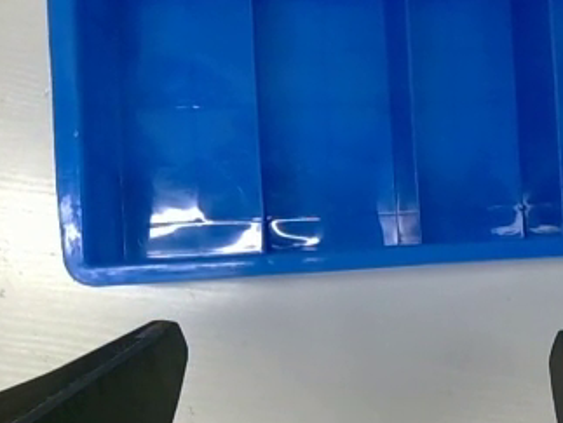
measured depth of the spot at (406, 28) - 373 mm
point-to-point distance the spot at (406, 28)–the spot at (201, 126) - 132 mm
estimated depth of the spot at (298, 345) - 411 mm
